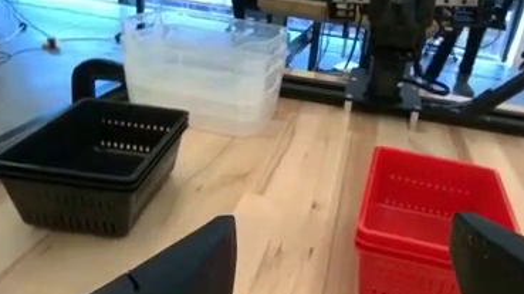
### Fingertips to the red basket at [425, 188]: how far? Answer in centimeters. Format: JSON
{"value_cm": 35.0}

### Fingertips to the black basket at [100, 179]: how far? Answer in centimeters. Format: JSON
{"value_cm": 29.1}

